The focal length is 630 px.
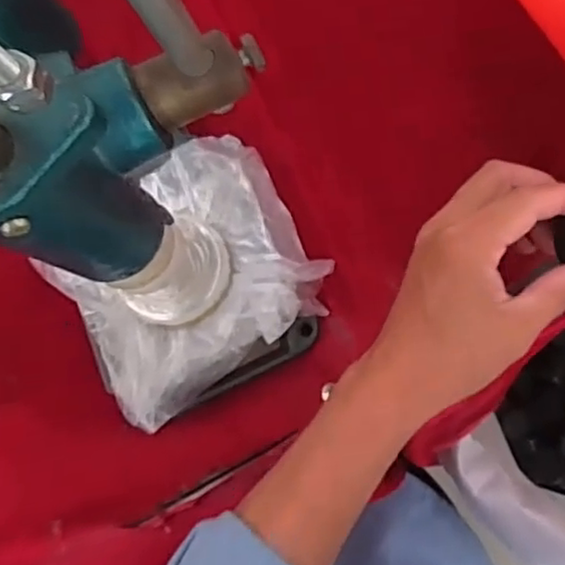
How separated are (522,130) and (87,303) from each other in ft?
0.915

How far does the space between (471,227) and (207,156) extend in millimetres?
172

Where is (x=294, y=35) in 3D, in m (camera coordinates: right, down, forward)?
(0.009, -0.168, 0.422)

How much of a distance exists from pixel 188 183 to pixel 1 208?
0.605ft

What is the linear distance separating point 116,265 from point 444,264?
0.141 metres

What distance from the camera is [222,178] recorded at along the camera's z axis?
1.265ft

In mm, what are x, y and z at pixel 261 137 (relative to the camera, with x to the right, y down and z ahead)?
(-11, -95, 413)

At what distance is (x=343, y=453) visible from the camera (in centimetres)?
31.4

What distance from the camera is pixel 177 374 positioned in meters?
0.361

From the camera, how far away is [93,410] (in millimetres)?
398

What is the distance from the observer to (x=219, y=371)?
0.366 metres

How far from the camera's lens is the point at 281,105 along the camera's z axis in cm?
41.6

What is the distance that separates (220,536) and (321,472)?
6.1cm

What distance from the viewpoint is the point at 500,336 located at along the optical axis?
29.7 centimetres

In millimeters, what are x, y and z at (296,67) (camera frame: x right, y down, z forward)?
(10, -145, 418)

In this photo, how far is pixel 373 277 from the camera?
39.4 centimetres

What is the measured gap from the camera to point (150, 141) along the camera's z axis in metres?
0.246
